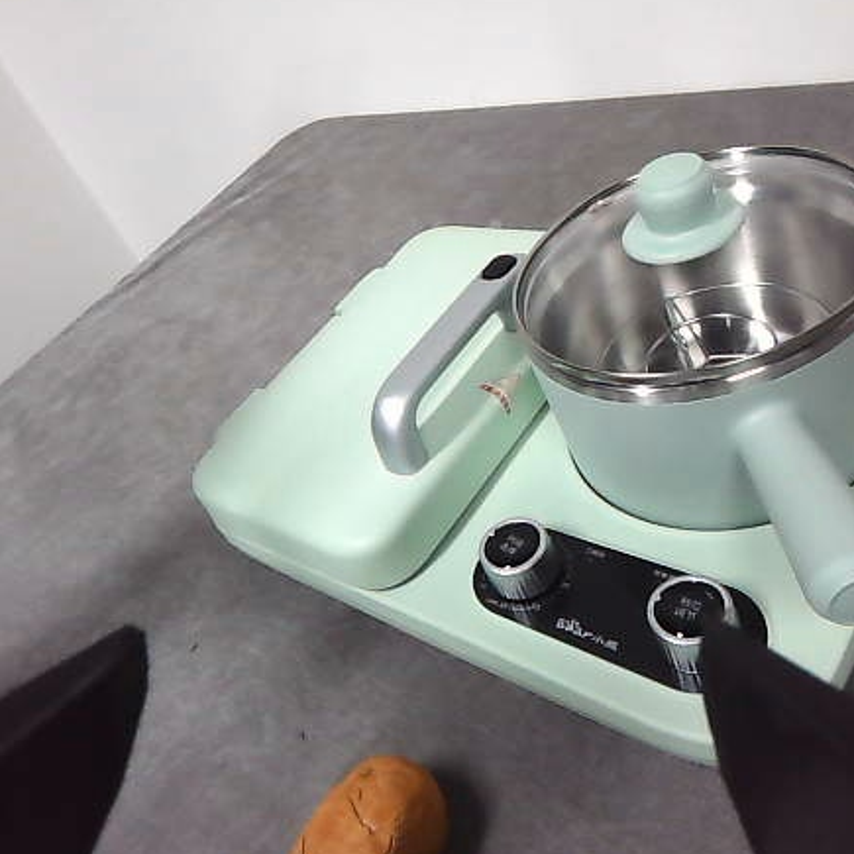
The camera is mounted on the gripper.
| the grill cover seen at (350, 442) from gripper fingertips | 0.352 metres. |
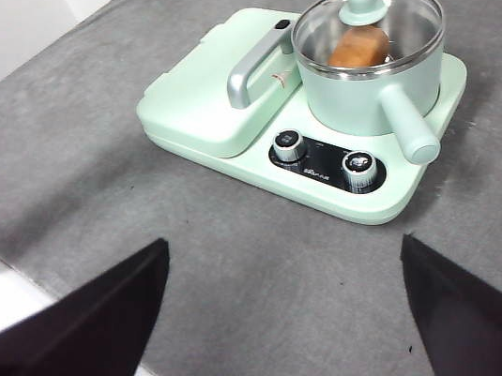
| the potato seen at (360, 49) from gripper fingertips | 0.346 metres. |
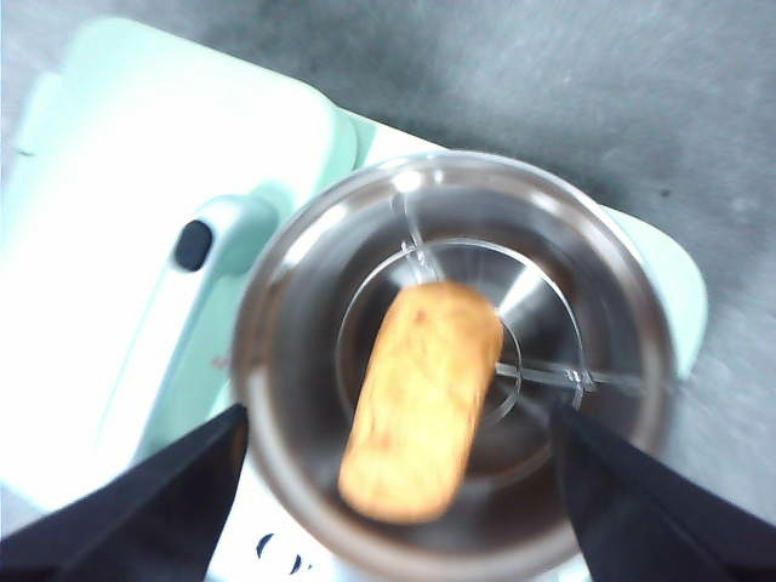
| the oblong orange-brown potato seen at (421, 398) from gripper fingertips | 0.069 metres. |
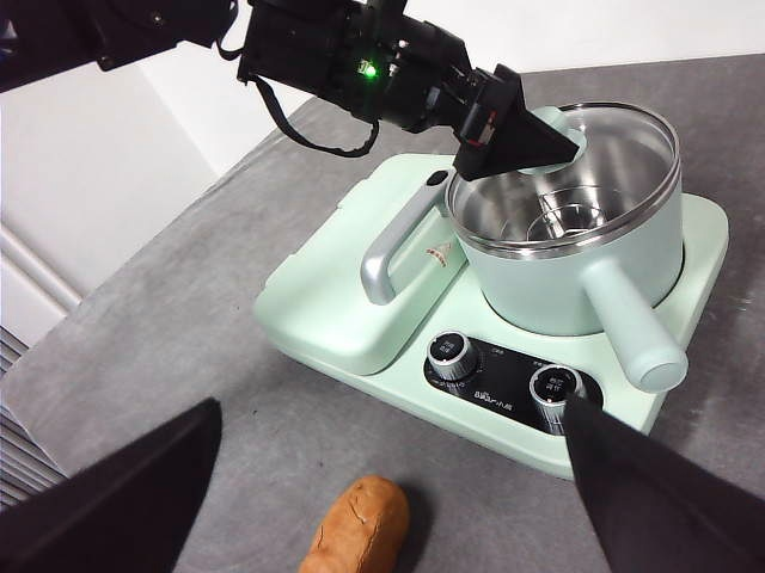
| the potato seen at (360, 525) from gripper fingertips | 0.269 metres. |
